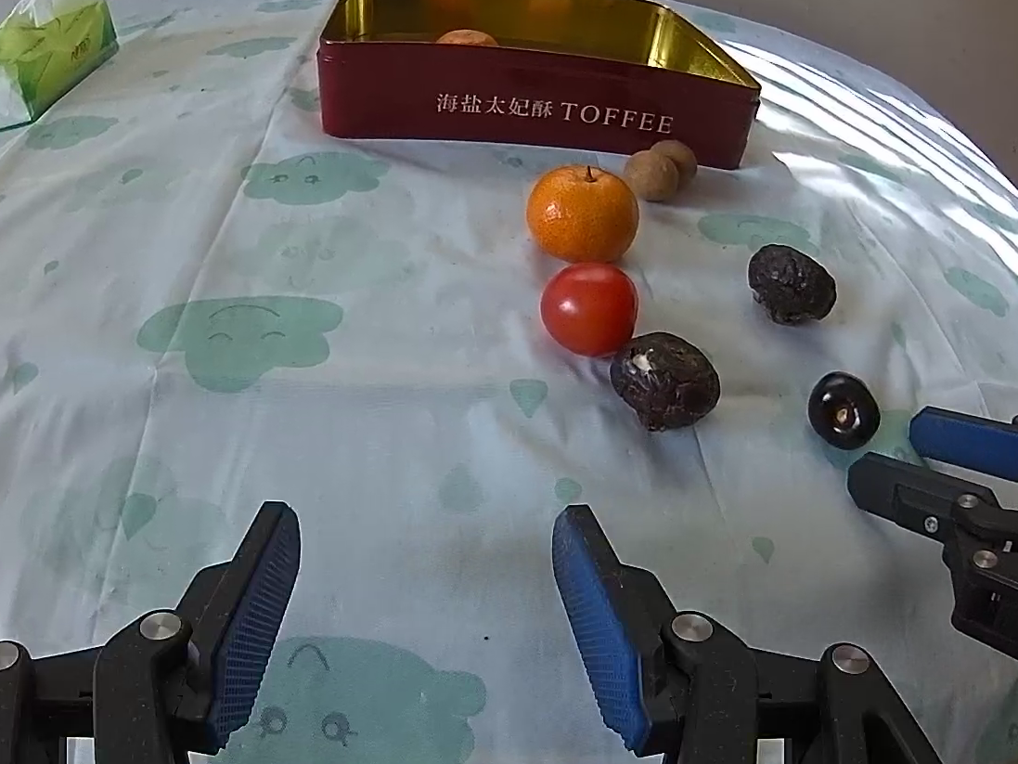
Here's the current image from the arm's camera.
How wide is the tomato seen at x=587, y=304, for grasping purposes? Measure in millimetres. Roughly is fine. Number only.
30
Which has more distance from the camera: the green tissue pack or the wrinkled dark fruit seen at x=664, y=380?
green tissue pack
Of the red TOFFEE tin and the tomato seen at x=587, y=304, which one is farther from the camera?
red TOFFEE tin
